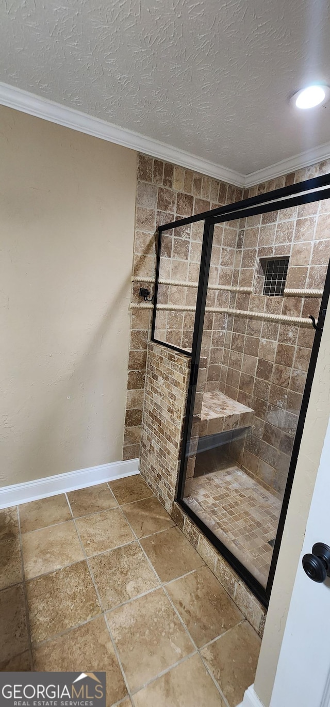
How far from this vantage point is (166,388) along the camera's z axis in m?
1.94

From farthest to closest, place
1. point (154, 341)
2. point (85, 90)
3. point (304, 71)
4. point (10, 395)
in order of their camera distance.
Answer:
1. point (154, 341)
2. point (10, 395)
3. point (85, 90)
4. point (304, 71)

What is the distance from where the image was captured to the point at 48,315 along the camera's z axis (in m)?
1.79

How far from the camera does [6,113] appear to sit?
1.49 m

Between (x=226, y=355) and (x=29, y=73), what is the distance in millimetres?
2034

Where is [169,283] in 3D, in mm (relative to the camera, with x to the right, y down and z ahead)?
(36, -517, 2117)

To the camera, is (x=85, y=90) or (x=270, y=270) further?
(x=270, y=270)

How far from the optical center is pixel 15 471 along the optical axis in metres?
1.89

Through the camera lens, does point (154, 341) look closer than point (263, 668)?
No

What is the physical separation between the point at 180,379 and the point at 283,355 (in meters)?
0.77

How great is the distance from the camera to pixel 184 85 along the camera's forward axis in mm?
1318

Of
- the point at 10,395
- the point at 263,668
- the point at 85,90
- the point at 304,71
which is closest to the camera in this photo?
the point at 263,668

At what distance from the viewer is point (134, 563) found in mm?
1560

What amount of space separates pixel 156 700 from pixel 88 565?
63 centimetres

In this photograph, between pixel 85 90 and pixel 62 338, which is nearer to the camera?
pixel 85 90

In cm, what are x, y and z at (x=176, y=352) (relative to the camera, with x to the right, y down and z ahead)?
(8, -1, 188)

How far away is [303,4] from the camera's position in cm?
92

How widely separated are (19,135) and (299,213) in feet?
5.70

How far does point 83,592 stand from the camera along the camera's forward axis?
139 cm

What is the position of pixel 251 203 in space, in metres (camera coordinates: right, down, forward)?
(0.38, -0.66, 1.26)

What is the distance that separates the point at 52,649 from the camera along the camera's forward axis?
1156 mm

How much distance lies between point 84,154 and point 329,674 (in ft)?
7.66

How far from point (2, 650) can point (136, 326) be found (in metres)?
1.74
